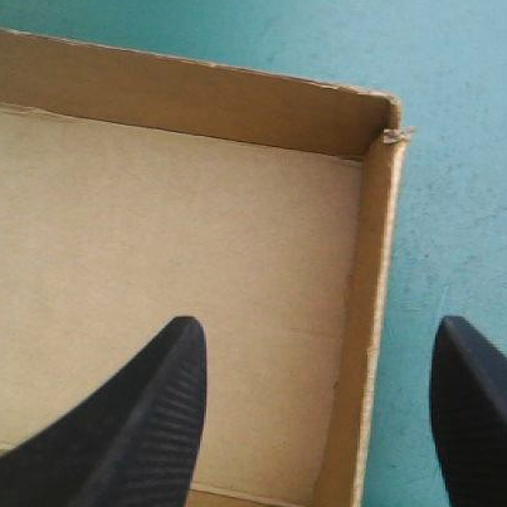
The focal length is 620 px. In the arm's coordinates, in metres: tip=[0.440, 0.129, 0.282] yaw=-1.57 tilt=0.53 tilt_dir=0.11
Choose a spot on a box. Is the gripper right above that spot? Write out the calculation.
Box: at (103, 191)
Going straight down, the gripper lands at: (333, 325)
Gap right in the image ≈ -0.119 m
Gap up in the image ≈ 0.066 m
Image right, in the arm's axes = (cos(yaw), sin(yaw)) = (cos(-1.57), sin(-1.57)) = (0.001, -1.000)
Image up, in the arm's axes = (-sin(yaw), cos(yaw)) = (1.000, 0.001)
Move = gap right × image right + gap up × image up = -0.119 × (0.001, -1.000) + 0.066 × (1.000, 0.001) = (0.066, 0.119) m
Target = tip + move = (0.440, 0.129) + (0.066, 0.119) = (0.506, 0.248) m
Distance to move = √(0.066² + 0.119²) = 0.136 m
Lined up (within 0.02 m)? 0.136 ≥ 0.02, so no
